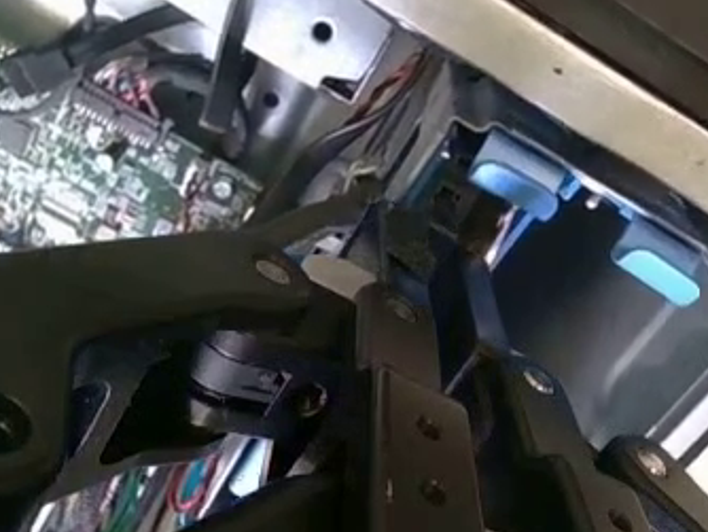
Who is nearer to the camera, the spot at pixel <45, 83> or the spot at pixel <331, 81>?
1) the spot at pixel <45, 83> 2) the spot at pixel <331, 81>
2) the spot at pixel <331, 81>
How much distance separates the camera from the spot at pixel <49, 355>?
1) 7.8 centimetres 2) 11.7 centimetres
1) 7.8 centimetres
Which has the lower depth value, the spot at pixel <98, 126> or the spot at pixel <484, 179>?
1) the spot at pixel <484, 179> 2) the spot at pixel <98, 126>
1) the spot at pixel <484, 179>
which one is more distant the spot at pixel <622, 475> or the spot at pixel <278, 15>
1) the spot at pixel <622, 475> 2) the spot at pixel <278, 15>
2) the spot at pixel <278, 15>
In three-dimensional space, how far apart are the spot at pixel <45, 83> and the spot at pixel <278, 15>?
1) 14.8 centimetres 2) 10.5 centimetres
2) 10.5 centimetres
what's the real distance the spot at pixel <98, 126> to the spot at pixel <331, 81>
1) 12.4 centimetres 2) 17.8 centimetres
1) 12.4 centimetres
